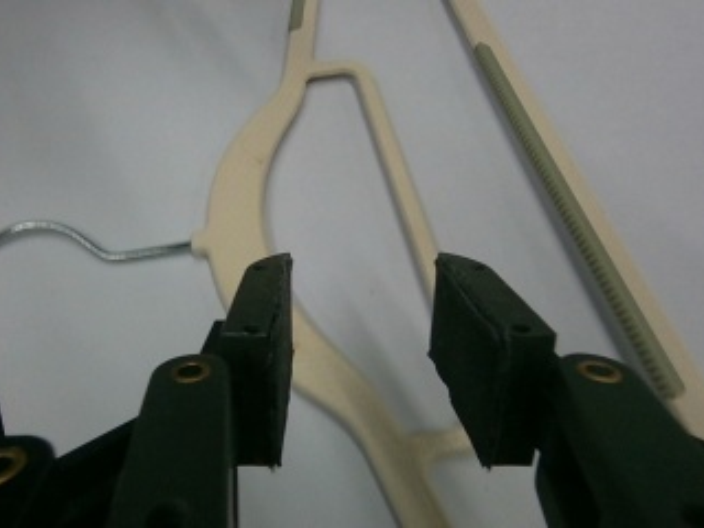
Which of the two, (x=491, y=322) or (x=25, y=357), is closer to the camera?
(x=491, y=322)

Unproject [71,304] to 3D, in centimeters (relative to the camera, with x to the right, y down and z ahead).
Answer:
(-8.7, 1.3, 14.2)

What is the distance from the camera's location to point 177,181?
16.6 centimetres

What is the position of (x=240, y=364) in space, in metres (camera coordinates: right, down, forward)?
(-0.017, 0.015, 0.072)

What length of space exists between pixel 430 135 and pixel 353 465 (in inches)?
4.72

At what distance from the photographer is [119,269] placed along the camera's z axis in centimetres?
14.8

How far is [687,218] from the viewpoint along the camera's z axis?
6.56 inches

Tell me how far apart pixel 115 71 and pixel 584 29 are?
205 millimetres

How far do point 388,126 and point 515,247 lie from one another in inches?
2.60

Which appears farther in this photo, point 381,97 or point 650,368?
point 381,97

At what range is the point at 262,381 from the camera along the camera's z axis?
0.073 metres

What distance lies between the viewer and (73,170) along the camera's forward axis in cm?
16.8

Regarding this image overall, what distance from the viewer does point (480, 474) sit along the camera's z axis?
0.123m

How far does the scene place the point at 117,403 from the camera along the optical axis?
0.419 ft

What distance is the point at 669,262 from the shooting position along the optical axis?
158mm

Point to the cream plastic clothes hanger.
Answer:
[243, 188]

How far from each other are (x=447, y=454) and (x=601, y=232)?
0.297 ft
